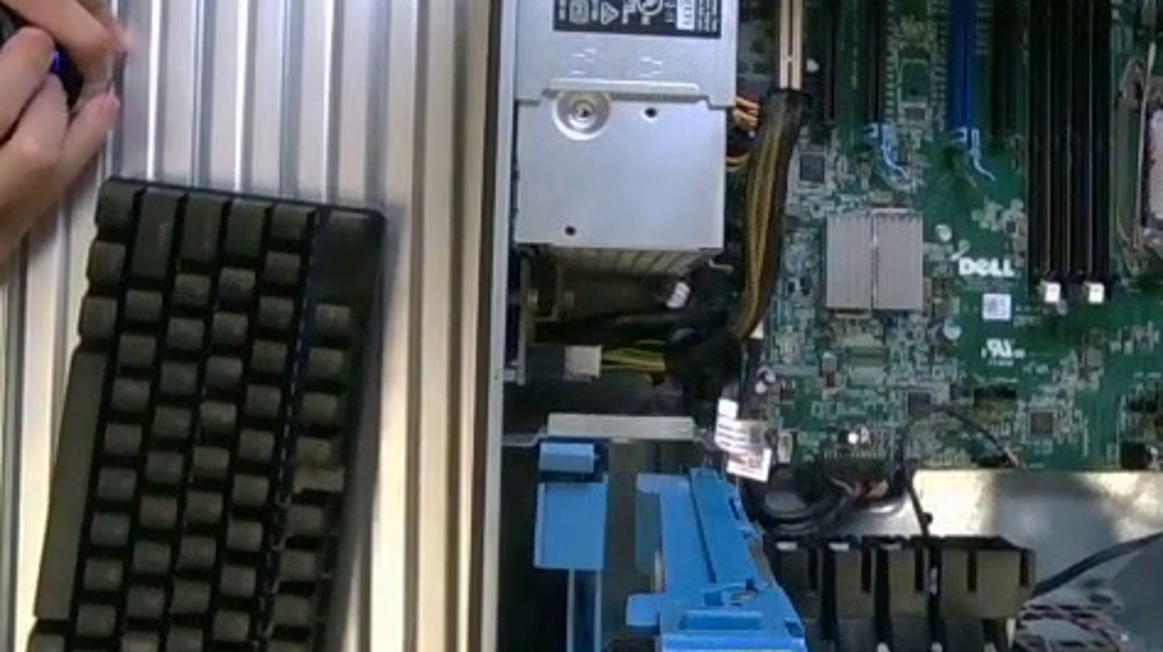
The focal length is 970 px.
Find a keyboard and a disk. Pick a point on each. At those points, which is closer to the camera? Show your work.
Keyboard: at (182, 508), depth ≈ 41.0 cm
Disk: at (729, 643), depth ≈ 11.3 cm
Depths: 11.3 < 41.0
Closer to the camera: disk
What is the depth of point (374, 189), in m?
0.452
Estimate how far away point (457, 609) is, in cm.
44.8
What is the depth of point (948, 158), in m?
0.444
